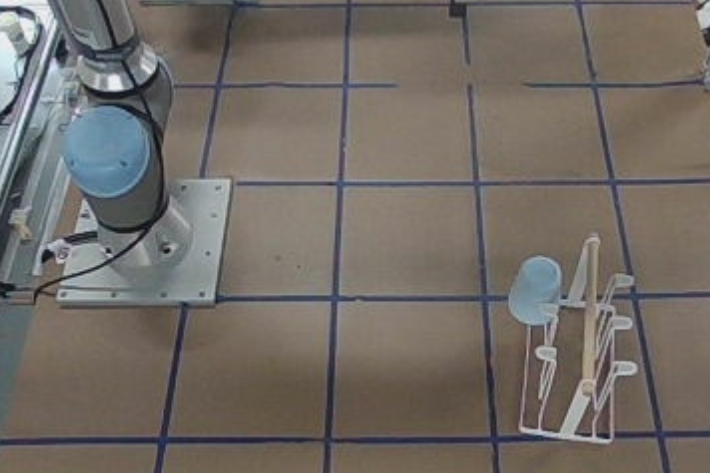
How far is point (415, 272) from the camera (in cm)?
120.9
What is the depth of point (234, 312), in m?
1.17
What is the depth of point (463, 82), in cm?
142.4
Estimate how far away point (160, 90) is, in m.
1.11
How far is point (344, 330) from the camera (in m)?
1.15
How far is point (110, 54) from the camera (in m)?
1.02
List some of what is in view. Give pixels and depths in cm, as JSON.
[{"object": "white wire cup rack", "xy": [571, 360], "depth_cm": 111.4}]
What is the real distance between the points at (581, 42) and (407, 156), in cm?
46.3
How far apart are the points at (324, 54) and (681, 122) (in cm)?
69.9
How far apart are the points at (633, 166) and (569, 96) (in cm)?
20.2
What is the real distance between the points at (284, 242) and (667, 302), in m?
0.63
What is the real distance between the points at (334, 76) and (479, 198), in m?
0.41
